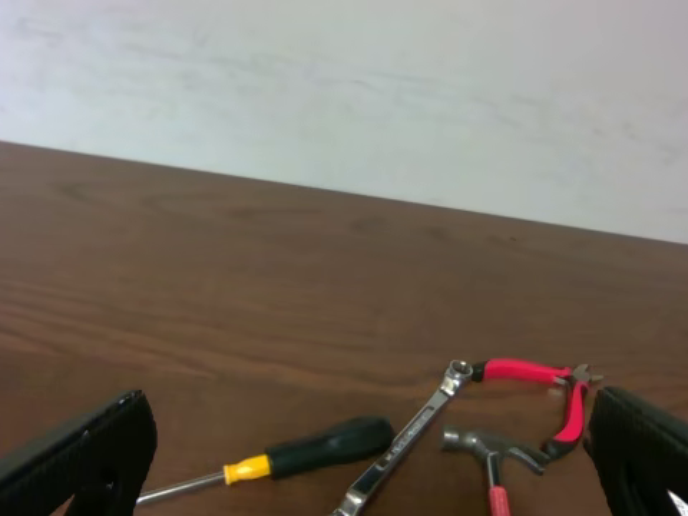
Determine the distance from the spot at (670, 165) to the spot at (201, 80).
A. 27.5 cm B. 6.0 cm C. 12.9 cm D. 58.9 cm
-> D. 58.9 cm
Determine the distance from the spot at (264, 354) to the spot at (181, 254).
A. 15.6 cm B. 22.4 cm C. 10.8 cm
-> A. 15.6 cm
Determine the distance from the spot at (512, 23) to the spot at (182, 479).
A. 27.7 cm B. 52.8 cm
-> B. 52.8 cm
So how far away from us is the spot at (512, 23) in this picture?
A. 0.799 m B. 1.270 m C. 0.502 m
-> C. 0.502 m
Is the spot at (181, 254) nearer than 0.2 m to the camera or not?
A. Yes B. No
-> B. No
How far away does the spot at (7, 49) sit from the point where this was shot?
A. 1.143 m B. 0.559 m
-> B. 0.559 m
